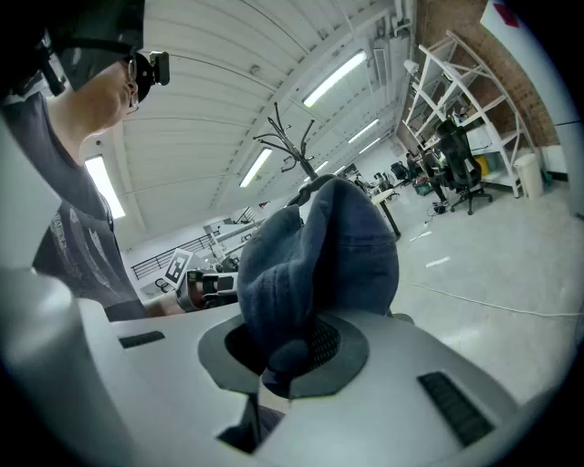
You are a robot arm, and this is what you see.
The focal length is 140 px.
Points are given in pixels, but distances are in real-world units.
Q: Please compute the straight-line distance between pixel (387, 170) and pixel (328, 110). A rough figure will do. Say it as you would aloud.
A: twelve feet
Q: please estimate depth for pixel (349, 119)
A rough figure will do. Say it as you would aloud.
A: ten feet
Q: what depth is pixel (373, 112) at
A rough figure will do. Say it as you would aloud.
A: ten feet
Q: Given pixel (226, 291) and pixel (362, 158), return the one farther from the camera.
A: pixel (362, 158)
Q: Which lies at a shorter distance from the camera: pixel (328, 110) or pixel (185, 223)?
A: pixel (328, 110)
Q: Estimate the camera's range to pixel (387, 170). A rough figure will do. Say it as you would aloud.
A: fifteen feet
